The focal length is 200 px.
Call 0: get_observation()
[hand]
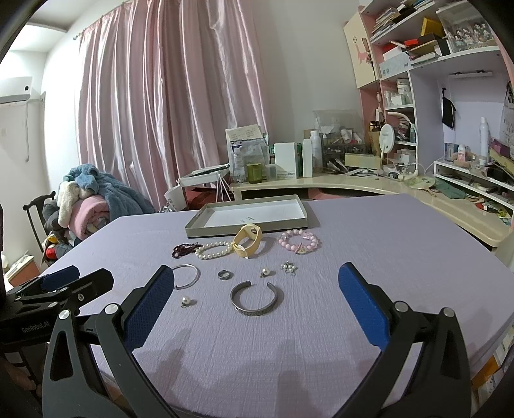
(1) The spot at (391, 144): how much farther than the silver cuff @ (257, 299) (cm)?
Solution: 59.5
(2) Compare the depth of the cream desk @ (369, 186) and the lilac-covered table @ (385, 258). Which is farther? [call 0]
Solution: cream desk
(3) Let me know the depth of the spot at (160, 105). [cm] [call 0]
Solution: 107.0
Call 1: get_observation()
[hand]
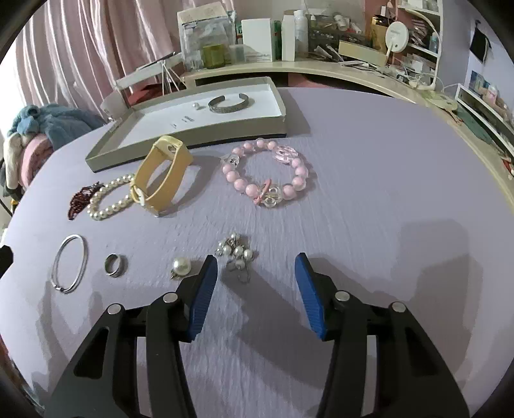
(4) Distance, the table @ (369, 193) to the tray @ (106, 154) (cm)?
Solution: 32.0
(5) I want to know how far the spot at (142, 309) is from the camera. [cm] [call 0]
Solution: 6.9
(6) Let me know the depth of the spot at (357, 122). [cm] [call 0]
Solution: 114.5
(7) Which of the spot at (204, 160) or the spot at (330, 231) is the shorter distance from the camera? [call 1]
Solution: spot at (330, 231)
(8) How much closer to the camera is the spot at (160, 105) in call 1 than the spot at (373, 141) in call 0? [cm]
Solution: 72.2
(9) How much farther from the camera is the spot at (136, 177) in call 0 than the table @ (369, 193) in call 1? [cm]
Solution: 115.5
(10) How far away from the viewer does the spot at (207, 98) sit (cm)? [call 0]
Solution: 111.8
